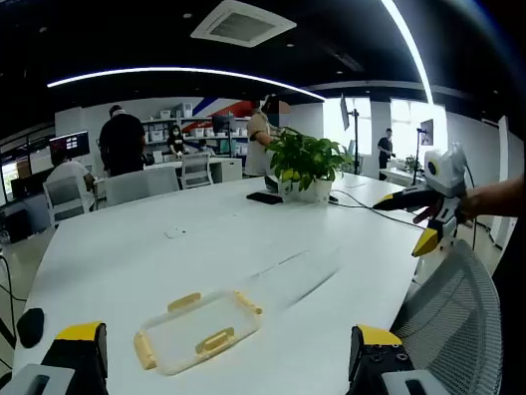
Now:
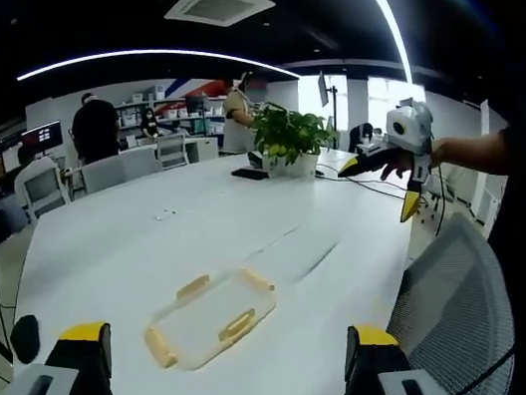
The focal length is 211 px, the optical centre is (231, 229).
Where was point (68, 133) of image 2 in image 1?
[95, 143]
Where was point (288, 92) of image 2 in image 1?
[313, 114]
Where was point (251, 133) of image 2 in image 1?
[268, 157]
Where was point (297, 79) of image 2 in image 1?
[322, 101]
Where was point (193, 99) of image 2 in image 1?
[219, 119]
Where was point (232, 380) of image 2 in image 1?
[202, 390]
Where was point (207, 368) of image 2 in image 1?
[182, 376]
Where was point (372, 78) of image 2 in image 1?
[394, 100]
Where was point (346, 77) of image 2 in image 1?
[369, 99]
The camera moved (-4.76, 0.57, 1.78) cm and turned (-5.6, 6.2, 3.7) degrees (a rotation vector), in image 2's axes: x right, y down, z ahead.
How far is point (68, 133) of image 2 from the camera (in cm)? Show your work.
In image 1: (95, 143)
Lens distortion: too large to triangulate
Depth ≈ 377.3 cm
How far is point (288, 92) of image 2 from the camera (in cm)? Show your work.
In image 1: (313, 114)
Lens distortion: too large to triangulate
Depth ≈ 561.6 cm
